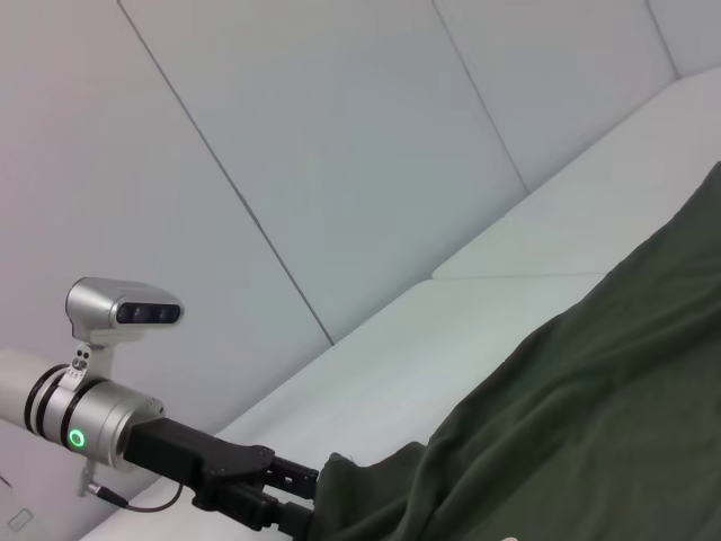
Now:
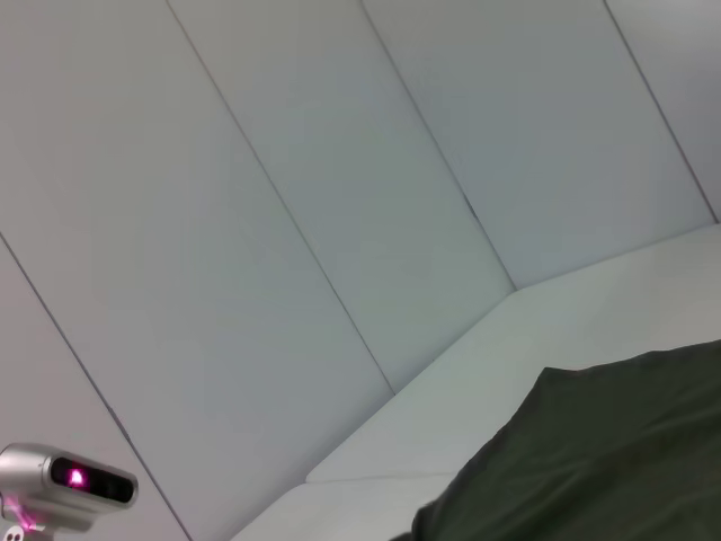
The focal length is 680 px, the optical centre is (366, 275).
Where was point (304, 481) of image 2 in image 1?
[431, 277]
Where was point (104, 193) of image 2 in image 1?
out of view
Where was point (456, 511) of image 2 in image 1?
[604, 310]
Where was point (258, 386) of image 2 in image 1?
[385, 179]
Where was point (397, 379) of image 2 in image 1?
[532, 176]
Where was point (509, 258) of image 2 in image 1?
[676, 40]
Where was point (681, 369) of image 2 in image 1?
out of view
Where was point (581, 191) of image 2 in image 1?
out of view
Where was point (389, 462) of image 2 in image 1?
[523, 261]
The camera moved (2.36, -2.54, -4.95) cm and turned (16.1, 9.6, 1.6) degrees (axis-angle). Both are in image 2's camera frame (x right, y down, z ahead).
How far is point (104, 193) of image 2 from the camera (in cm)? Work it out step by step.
Match in image 1: out of view, so can't triangulate
Depth ≈ 93.4 cm
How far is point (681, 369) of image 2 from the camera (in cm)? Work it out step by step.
Match in image 1: out of view, so can't triangulate
Depth ≈ 64.1 cm
